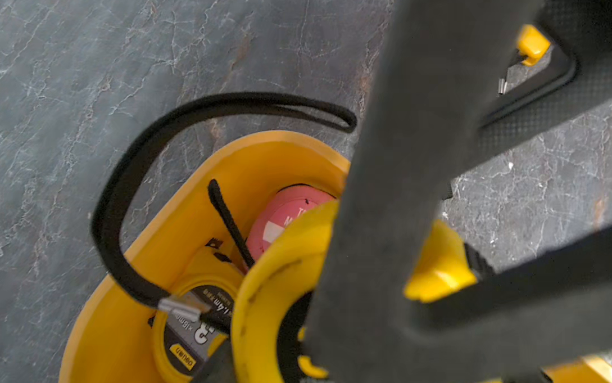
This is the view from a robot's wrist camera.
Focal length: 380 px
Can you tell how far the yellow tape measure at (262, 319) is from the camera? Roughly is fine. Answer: About 0.08 m from the camera.
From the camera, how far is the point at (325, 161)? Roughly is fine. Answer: 0.19 m, roughly.
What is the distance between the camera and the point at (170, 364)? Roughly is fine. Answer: Approximately 0.21 m.
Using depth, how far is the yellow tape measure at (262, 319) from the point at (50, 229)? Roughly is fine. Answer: Straight line: 0.26 m.
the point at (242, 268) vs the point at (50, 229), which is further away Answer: The point at (50, 229) is further.
